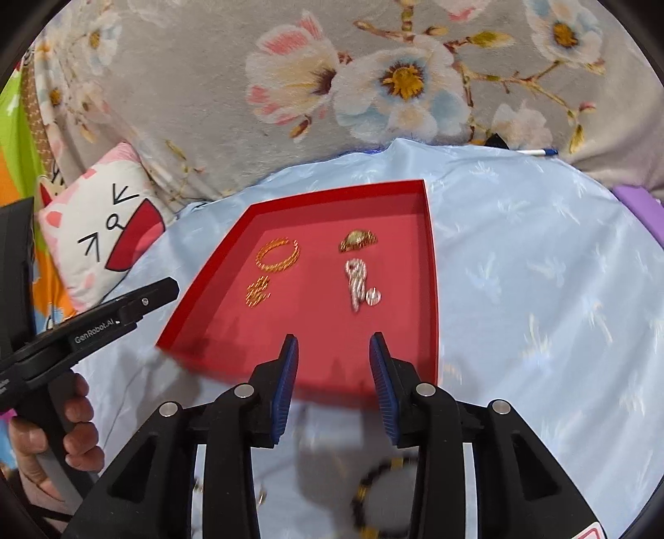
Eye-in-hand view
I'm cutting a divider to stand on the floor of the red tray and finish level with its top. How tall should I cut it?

Approx. 1.6 in

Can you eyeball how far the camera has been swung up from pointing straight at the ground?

Approx. 48 degrees

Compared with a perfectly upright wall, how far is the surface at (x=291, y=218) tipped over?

Approx. 6 degrees

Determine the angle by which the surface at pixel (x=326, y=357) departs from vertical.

Approx. 89 degrees

